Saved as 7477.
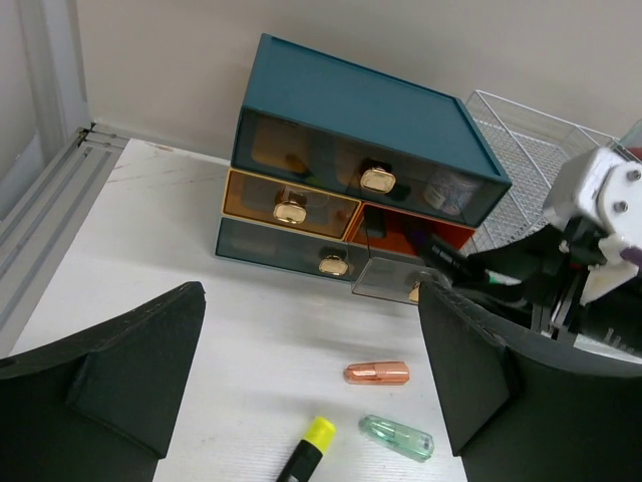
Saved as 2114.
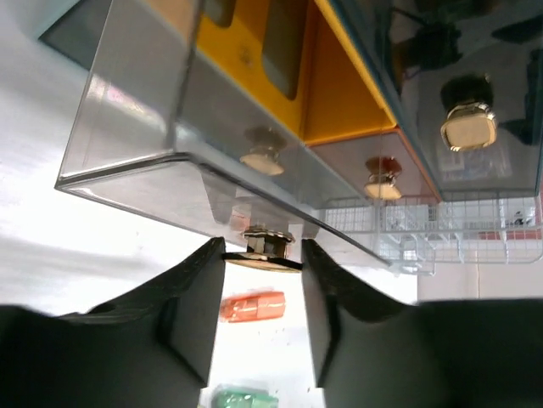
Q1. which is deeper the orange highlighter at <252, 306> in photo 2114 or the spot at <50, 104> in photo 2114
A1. the orange highlighter at <252, 306> in photo 2114

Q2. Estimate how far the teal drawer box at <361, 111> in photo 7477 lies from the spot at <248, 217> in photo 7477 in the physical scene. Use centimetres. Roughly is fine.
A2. roughly 19 cm

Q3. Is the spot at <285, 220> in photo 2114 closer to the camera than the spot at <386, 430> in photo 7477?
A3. yep

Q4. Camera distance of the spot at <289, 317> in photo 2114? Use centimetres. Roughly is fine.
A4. roughly 38 cm

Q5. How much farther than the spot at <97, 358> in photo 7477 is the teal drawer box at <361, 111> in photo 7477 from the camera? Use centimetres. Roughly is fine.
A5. roughly 40 cm

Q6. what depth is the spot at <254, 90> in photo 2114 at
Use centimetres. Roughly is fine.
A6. roughly 20 cm

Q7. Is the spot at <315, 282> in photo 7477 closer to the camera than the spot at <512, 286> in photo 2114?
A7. yep

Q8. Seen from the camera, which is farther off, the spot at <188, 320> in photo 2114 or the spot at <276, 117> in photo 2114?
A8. the spot at <276, 117> in photo 2114

